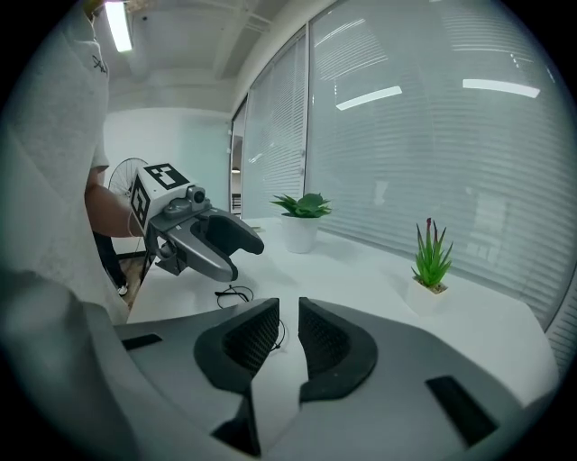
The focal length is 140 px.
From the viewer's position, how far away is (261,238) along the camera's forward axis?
0.475 m

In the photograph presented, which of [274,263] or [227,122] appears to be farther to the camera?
[227,122]

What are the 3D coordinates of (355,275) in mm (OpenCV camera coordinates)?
(136, 92, 257)

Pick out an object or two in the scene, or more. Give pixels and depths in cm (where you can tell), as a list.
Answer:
- small spiky plant (432, 256)
- broad-leaf plant (301, 207): 28.4 cm

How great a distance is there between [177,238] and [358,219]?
1.750 feet

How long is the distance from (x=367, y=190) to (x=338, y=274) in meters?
0.342

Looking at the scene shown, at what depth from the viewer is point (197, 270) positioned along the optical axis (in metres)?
0.129

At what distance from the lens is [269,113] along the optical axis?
931 millimetres

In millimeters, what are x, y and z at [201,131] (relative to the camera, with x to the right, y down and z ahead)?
(-1481, -1692, 1751)

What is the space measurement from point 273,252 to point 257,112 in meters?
1.486

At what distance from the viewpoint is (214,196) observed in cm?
216.0

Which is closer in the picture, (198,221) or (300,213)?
(198,221)

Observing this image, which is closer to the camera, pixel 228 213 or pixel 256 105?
pixel 228 213

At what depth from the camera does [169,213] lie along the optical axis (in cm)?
13.5

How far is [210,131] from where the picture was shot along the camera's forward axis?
1.835m

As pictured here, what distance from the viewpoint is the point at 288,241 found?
0.359m

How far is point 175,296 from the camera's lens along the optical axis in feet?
0.554

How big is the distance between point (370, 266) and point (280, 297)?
0.229 m
